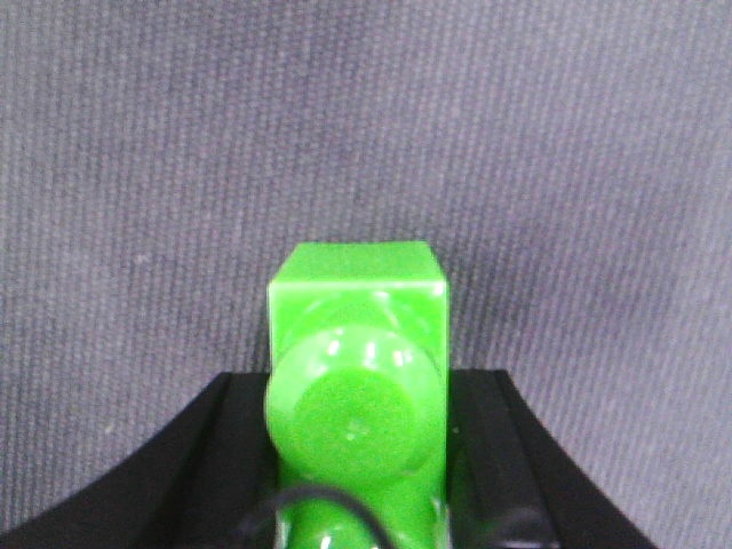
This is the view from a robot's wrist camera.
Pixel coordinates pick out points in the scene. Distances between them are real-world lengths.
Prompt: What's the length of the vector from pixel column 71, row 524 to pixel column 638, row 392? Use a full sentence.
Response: From pixel column 71, row 524 to pixel column 638, row 392 it is 5.3 in.

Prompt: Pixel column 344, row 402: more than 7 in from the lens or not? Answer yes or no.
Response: No.

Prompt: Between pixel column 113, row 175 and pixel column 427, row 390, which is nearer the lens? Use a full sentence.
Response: Checking pixel column 427, row 390 against pixel column 113, row 175, the one with less depth is pixel column 427, row 390.

